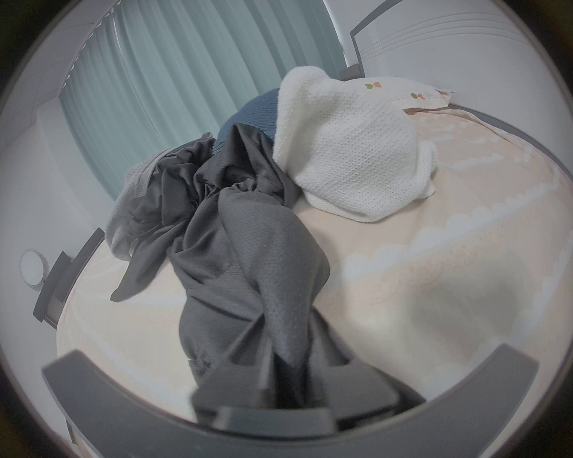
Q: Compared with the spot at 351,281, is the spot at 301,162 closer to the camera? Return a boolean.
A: False
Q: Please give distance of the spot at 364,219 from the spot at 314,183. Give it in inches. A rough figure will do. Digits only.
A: 2
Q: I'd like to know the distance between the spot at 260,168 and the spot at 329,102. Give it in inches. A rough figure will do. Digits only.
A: 3
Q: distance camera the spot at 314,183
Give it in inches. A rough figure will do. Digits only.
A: 5
